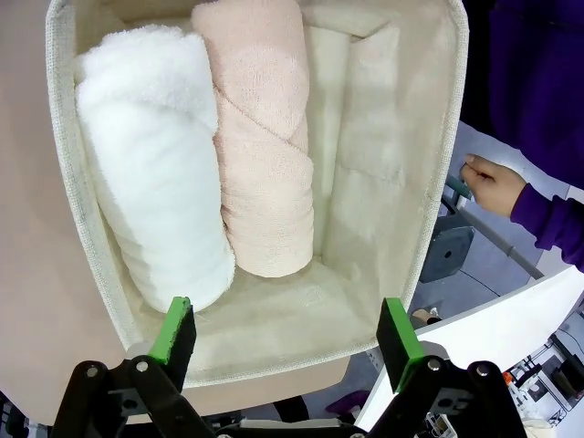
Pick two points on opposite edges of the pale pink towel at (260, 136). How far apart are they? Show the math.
True size ~ 6.2 cm
Edge pixels: (215, 143), (306, 129)
Size in the image = sqrt((306 - 215)**2 + (143 - 129)**2) = 92 px
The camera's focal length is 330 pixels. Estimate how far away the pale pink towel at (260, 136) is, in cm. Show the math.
Depth = focal length * true size / size in the image = 330 * 6.2 / 92 = 22.2 cm
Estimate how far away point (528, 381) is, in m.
2.774
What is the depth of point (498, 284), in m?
2.282
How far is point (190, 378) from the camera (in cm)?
23.5
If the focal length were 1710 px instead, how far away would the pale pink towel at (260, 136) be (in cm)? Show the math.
Depth = focal length * true size / size in the image = 1710 * 6.2 / 92 = 115.2 cm
